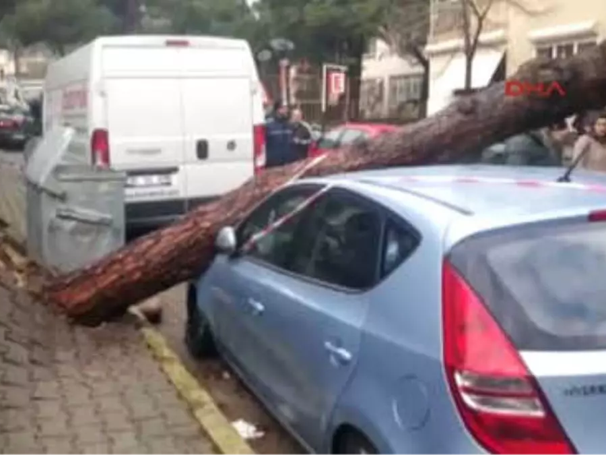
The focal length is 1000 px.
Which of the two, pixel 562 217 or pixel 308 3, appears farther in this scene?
pixel 308 3

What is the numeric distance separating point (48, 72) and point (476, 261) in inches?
478

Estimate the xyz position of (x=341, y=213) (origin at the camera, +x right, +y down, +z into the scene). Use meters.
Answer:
(0.18, -0.06, 4.54)

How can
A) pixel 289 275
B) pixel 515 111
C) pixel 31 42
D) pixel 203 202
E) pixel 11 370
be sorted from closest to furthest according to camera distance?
pixel 289 275
pixel 11 370
pixel 515 111
pixel 203 202
pixel 31 42

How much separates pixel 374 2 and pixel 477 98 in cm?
3094

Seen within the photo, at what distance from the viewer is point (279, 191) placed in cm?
554

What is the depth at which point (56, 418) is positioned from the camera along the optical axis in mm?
5251

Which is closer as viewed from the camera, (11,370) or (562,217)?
(562,217)

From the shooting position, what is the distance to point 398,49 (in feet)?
128

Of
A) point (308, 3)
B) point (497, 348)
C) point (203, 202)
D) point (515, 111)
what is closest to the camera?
point (497, 348)

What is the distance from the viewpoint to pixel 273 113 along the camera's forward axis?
1738cm

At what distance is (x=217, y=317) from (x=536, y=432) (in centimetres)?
311

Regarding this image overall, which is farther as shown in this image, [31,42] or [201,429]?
[31,42]

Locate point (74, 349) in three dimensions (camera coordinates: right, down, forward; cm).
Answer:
(-155, 83, 674)

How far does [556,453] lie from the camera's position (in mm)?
3166

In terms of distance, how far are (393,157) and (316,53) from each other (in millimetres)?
35738

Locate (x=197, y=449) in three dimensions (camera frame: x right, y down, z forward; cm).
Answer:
(-51, 107, 480)

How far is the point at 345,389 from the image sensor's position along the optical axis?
3.94 meters

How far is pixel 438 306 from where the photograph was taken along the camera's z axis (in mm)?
3463

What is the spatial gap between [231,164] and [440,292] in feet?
27.2

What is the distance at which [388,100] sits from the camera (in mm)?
47129

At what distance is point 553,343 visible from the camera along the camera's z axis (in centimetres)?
328

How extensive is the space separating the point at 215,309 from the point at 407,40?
1294 inches
